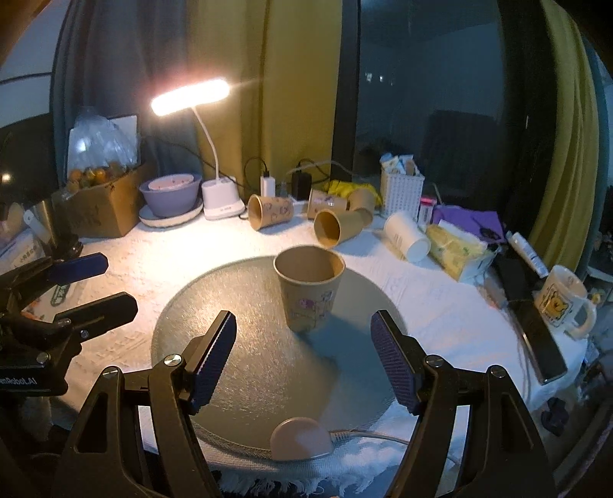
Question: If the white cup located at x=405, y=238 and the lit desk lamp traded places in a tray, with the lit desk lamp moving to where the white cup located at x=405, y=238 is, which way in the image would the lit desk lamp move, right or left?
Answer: Right.

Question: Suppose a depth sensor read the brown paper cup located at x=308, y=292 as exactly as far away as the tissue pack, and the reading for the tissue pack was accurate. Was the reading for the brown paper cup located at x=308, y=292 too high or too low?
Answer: Too high.

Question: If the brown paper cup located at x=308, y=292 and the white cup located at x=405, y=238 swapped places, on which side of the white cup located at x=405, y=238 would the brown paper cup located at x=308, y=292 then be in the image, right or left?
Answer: Right.

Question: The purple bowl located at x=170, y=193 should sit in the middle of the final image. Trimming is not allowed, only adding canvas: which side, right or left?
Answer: Left.

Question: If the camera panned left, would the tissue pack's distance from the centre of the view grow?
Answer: Yes.

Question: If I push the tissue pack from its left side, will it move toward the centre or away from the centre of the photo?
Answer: Away from the centre.

